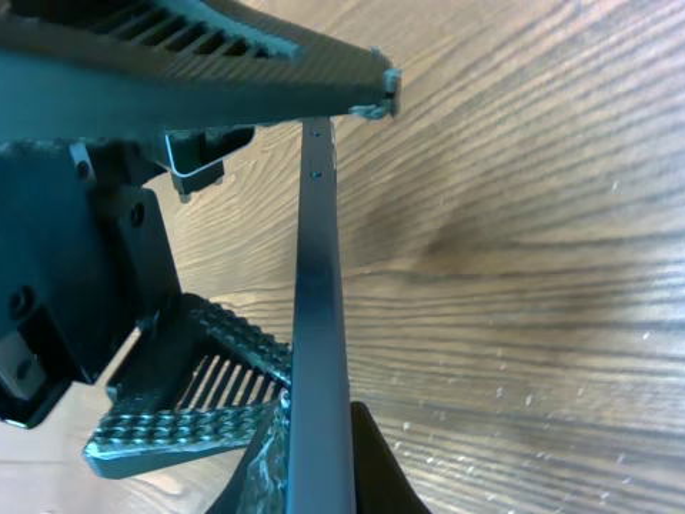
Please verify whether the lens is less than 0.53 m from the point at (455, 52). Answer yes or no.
Yes.
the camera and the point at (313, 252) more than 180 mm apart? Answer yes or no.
No.
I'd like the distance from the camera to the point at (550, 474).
17.0 cm.
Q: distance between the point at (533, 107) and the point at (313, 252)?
16.6 cm.
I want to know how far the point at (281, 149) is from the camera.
39.3 cm.
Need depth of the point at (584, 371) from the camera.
17.0 cm.
